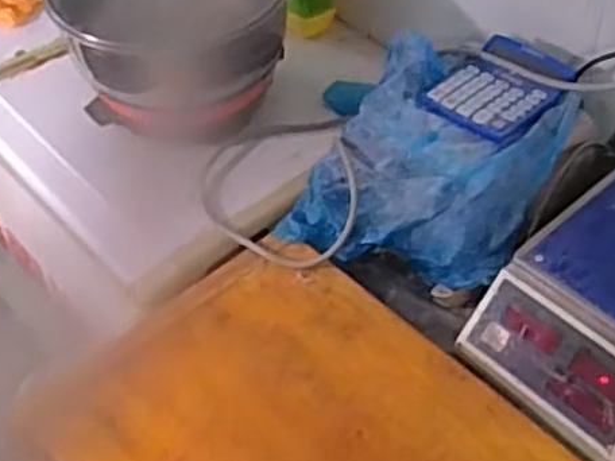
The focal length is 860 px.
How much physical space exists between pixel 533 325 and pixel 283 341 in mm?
268

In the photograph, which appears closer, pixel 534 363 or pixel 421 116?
pixel 534 363

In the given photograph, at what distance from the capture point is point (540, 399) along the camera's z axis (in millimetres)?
879

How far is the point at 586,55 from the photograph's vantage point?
99.3 cm

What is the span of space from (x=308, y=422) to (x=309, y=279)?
193 mm

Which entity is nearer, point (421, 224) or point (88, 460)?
point (88, 460)

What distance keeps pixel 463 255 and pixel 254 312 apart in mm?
241

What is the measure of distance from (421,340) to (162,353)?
0.915 feet

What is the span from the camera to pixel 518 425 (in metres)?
0.847

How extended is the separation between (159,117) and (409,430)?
57.5 centimetres

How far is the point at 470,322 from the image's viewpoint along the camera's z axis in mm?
938

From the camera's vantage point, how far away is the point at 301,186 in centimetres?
110.0

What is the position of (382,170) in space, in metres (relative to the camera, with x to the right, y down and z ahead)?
(0.087, -0.069, 0.996)

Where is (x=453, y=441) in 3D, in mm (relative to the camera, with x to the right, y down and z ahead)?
(145, 209, 841)

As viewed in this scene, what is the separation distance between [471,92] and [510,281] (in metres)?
0.232

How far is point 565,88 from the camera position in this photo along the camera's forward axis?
3.270ft

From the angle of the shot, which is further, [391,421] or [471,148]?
[471,148]

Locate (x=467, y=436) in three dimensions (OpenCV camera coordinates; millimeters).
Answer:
(159, 205, 845)

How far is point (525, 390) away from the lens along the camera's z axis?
0.889 m

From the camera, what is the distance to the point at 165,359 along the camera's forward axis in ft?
3.057

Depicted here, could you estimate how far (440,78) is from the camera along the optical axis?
1009 mm
